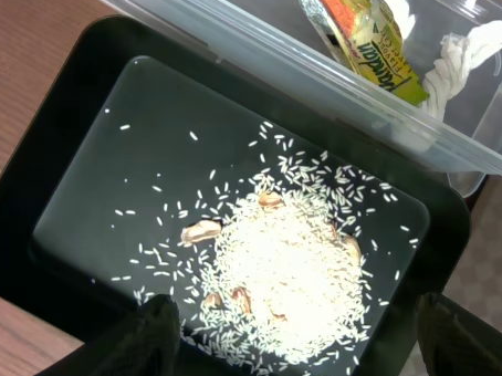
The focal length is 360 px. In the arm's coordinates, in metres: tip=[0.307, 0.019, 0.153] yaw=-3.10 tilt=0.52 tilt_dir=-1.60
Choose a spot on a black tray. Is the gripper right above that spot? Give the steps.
Black tray: at (38, 269)
Spot straight below the gripper: (284, 246)
Gap right in the image ≈ -0.175 m
Gap up in the image ≈ -0.018 m
Image right, in the arm's axes = (cos(yaw), sin(yaw)) = (cos(-3.10), sin(-3.10)) = (-0.999, -0.042)
Image up, in the arm's axes = (-sin(yaw), cos(yaw)) = (0.042, -0.999)
Move = gap right × image right + gap up × image up = -0.175 × (-0.999, -0.042) + (-0.018) × (0.042, -0.999) = (0.174, 0.025) m
Goal = tip + move = (0.307, 0.019) + (0.174, 0.025) = (0.481, 0.044) m
Distance to move = √(0.174² + 0.025²) = 0.176 m
Lined up (within 0.02 m)? 0.176 ≥ 0.02, so no
